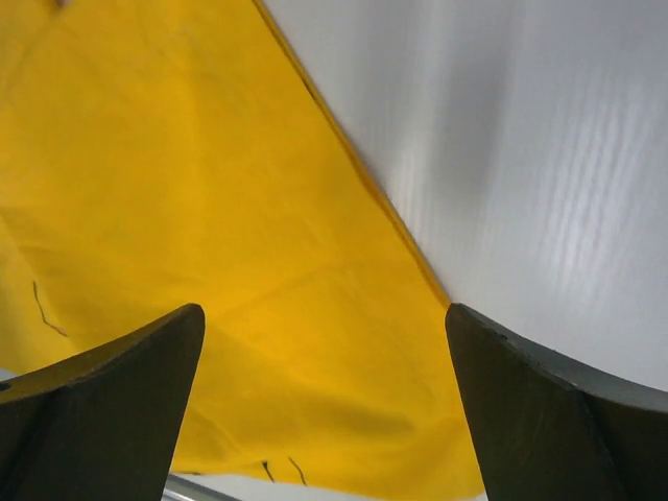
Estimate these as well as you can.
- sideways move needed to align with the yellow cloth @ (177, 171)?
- My estimate is 3.6 inches to the left.
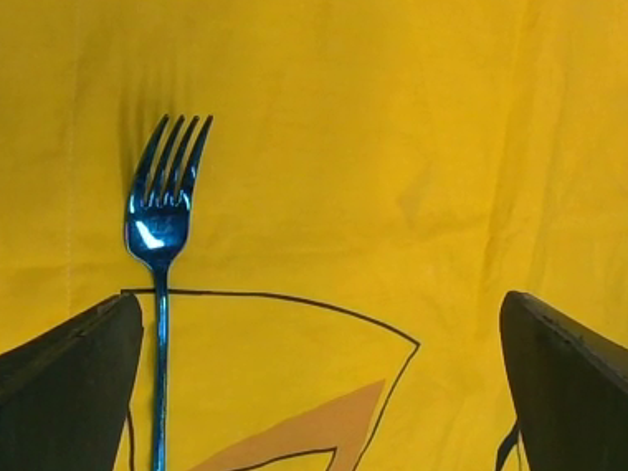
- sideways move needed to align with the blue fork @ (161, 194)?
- My estimate is 2.1 inches to the left.
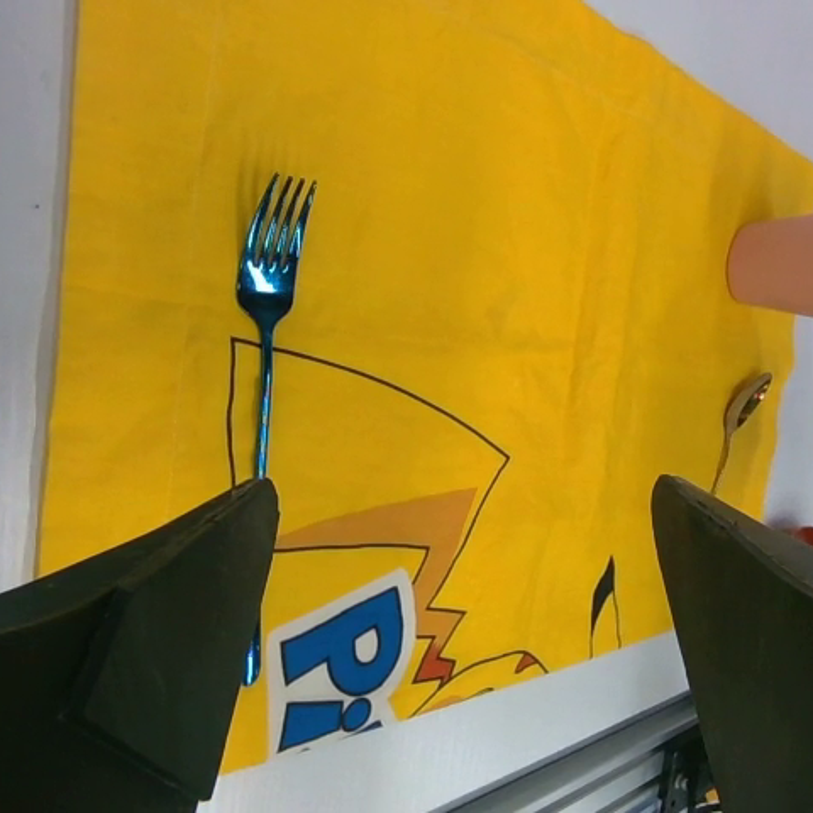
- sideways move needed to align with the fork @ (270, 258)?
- My estimate is 3.0 inches to the left.
